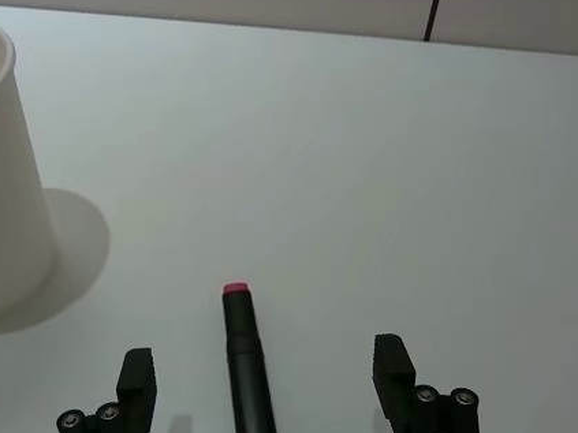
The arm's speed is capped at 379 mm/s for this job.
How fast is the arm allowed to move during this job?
The arm may move at up to 379 mm/s.
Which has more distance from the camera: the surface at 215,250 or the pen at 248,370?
The surface at 215,250
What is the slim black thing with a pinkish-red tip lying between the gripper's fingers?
A marker or pen
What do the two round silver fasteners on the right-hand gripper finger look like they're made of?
Metal
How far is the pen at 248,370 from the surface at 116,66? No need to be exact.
About 284 millimetres
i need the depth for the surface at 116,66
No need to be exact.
About 424 millimetres
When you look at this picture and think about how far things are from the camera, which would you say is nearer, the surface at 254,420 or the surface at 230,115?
The surface at 254,420
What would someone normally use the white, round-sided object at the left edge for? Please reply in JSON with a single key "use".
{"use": "holding drinks"}
